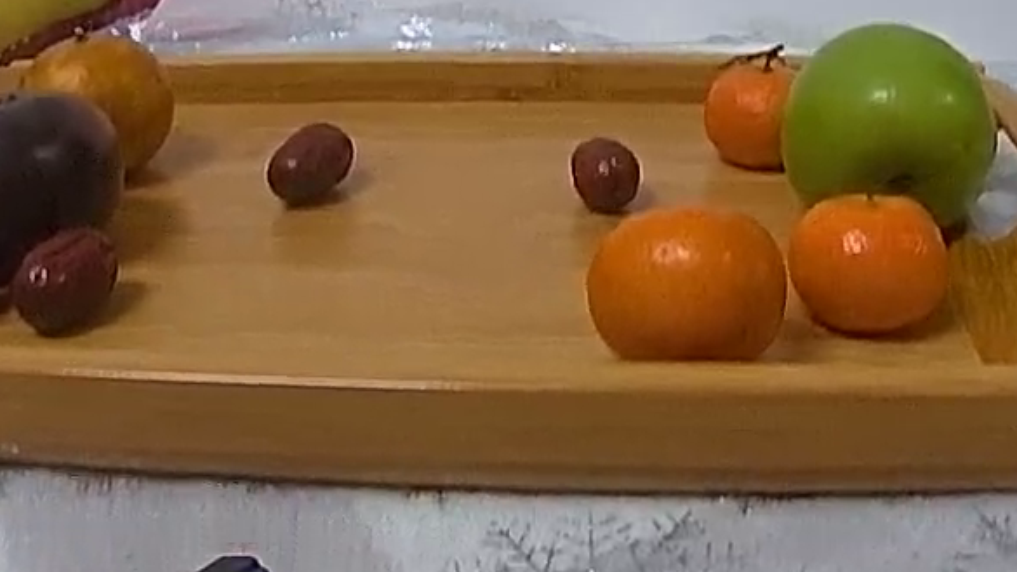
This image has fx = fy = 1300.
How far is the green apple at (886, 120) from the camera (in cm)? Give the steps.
True size ≈ 5.6 cm
Edges: (785, 103), (996, 140)
Size in pixels = √((996 − 785)² + (140 − 103)²) = 214 px
Depth = focal length × true size / size in pixels = 1300 × 5.6 / 214 = 34.0 cm
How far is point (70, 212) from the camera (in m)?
0.31
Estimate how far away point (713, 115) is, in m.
0.40
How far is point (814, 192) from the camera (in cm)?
33.8
